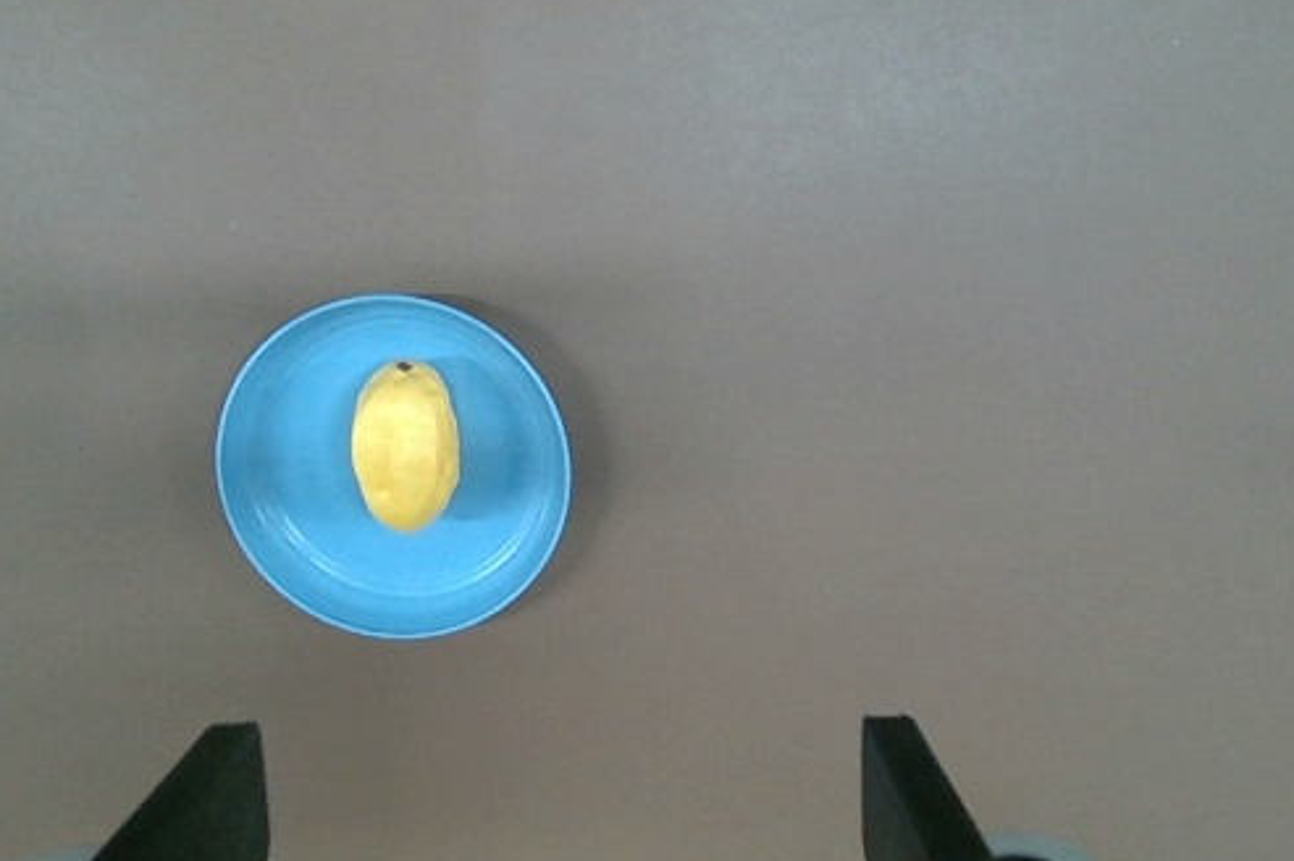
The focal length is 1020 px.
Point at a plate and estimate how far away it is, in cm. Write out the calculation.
Position in the image: (371, 578)
Edges: (216, 465), (570, 465)
Apparent size = 570 − 216 = 354 px
True size ≈ 19.7 cm
Distance from the camera = focal length × true size ÷ apparent size = 1020 × 19.7 ÷ 354 = 56.8 cm
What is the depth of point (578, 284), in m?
0.56
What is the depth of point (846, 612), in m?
0.59
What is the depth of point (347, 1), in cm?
53.6
